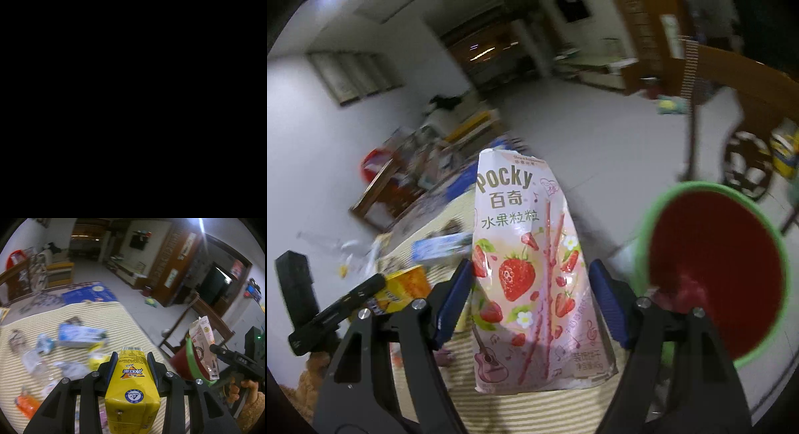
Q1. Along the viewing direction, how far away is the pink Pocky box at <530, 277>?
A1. 10.7 cm

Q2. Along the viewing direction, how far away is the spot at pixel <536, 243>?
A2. 11.5 cm

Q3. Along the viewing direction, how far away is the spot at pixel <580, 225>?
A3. 36.0 cm

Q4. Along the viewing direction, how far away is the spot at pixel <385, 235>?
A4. 74.4 cm

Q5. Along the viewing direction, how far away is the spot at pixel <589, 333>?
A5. 8.9 cm

